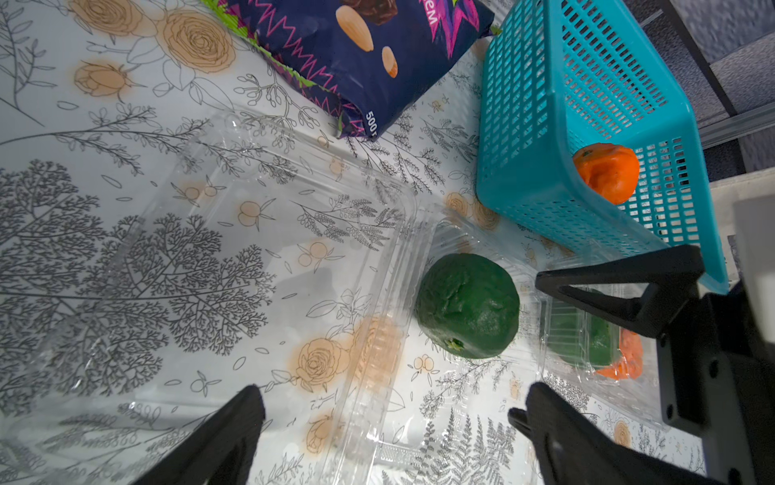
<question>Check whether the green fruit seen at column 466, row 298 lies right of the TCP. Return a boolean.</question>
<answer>true</answer>
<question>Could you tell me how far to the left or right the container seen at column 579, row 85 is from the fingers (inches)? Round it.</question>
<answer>Around 10 inches right.</answer>
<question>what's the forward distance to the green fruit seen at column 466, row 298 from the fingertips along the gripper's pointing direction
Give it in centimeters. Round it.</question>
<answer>The green fruit seen at column 466, row 298: 7 centimeters.</answer>
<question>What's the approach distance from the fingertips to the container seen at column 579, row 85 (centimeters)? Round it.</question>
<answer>34 centimeters more.</answer>
